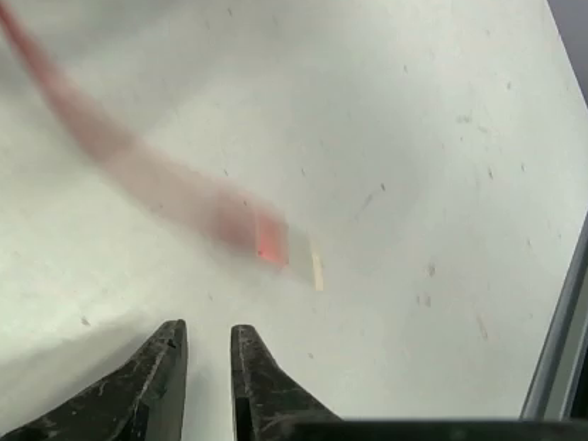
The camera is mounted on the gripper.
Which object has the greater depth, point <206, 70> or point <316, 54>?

Point <316, 54>

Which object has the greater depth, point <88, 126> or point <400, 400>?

Point <400, 400>

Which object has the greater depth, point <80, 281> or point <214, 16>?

Point <214, 16>

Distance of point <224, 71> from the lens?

Around 19.5 cm

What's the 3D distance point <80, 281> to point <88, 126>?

Around 4.3 cm

